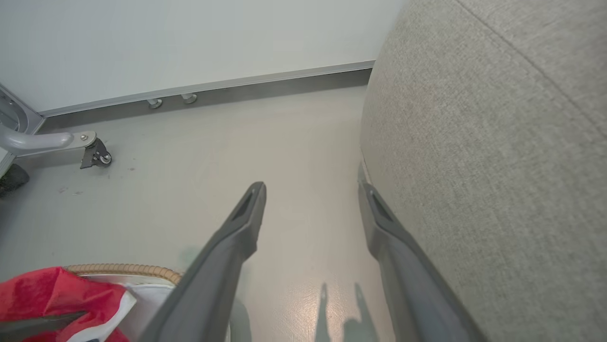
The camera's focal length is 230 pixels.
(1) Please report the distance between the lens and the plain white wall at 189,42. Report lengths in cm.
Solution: 46.7 cm.
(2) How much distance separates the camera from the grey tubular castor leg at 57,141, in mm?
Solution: 485 mm.
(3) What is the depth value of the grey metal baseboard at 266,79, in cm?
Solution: 55.1 cm.
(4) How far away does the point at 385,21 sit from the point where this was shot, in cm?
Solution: 46.0 cm.
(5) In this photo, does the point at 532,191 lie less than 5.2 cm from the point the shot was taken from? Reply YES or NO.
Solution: NO.
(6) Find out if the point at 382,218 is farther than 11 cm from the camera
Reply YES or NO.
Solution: NO.
